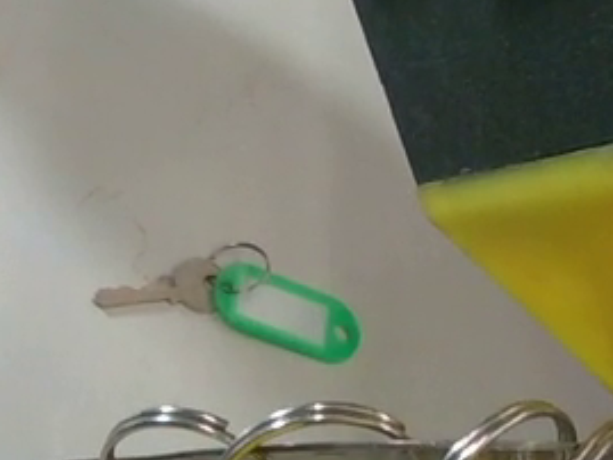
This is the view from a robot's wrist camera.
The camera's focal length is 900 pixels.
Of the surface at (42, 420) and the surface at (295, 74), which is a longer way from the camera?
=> I think the surface at (295, 74).
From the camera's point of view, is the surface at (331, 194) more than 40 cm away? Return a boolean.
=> False
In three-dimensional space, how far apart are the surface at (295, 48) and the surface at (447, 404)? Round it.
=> About 15 cm apart.
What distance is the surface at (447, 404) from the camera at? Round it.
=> 28 cm.
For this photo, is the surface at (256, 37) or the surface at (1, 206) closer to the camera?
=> That's the surface at (1, 206).
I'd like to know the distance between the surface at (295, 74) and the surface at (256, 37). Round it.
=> Roughly 2 cm.
